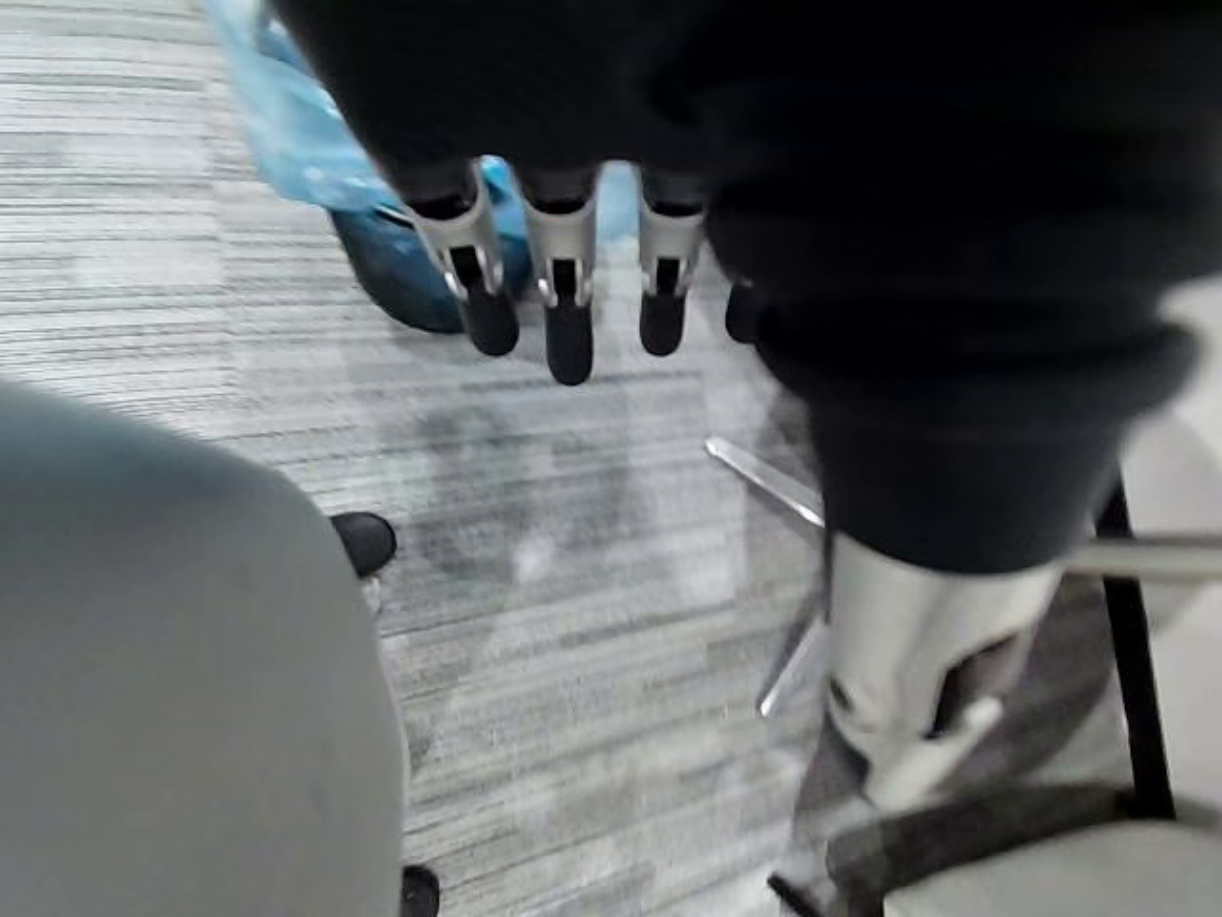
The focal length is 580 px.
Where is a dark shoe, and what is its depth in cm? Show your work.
Position in the image: (367, 535)
Opposite edges: (355, 512), (382, 566)
Size in the image = √((382 - 355)² + (566 - 512)²) = 60 px
Physical size ≈ 5.6 cm
Distance = focal length × physical size / size in the image = 580 × 5.6 / 60 = 54.1 cm
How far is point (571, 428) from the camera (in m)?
0.631
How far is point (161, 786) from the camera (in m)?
0.097
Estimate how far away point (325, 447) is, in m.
0.544
